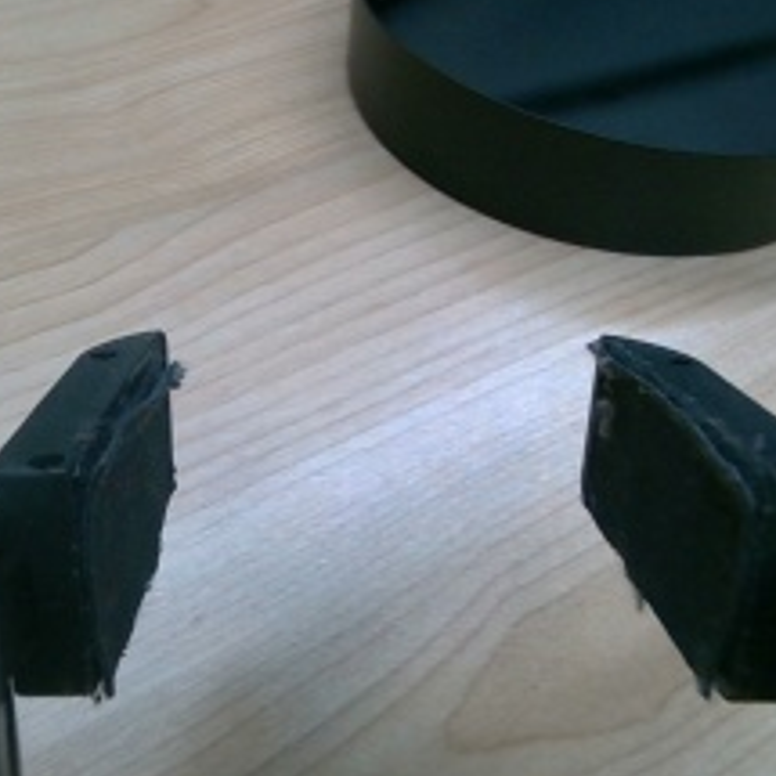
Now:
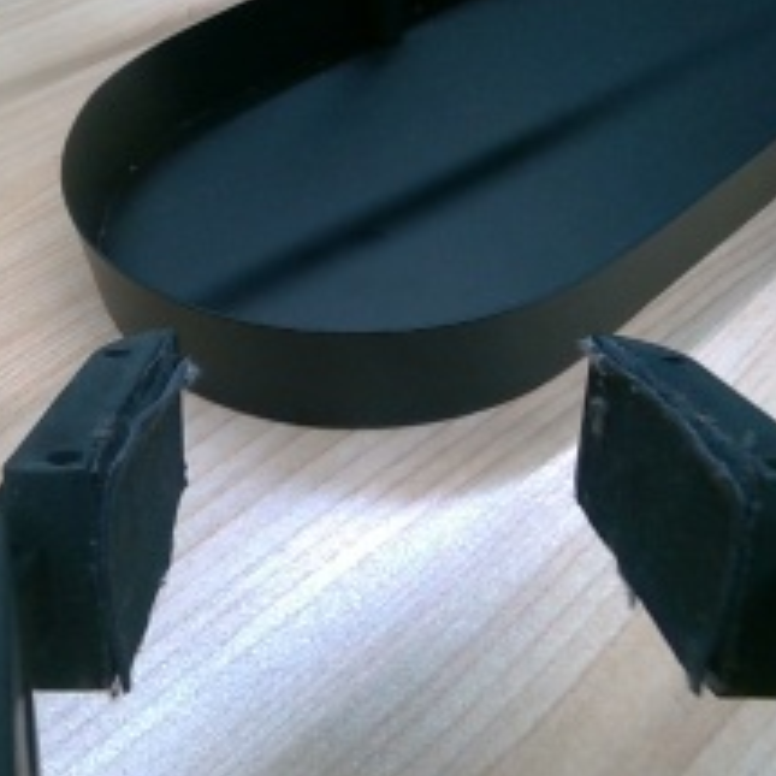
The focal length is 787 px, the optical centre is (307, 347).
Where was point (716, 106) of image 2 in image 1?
out of view
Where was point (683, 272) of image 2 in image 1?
out of view
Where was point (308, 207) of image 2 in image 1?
[547, 61]
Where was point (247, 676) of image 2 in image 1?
[487, 411]
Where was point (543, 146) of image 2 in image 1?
[774, 53]
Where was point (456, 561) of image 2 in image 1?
hidden
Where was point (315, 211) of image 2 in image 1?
[554, 65]
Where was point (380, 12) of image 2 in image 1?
out of view
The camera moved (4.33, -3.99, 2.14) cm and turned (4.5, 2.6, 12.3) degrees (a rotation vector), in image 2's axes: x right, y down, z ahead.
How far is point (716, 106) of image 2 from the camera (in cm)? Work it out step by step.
Same point in image 1: out of view, so can't triangulate
Depth by eye: about 24.3 cm
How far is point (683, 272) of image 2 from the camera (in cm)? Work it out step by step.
Same point in image 1: out of view, so can't triangulate
Depth by eye: about 19.4 cm
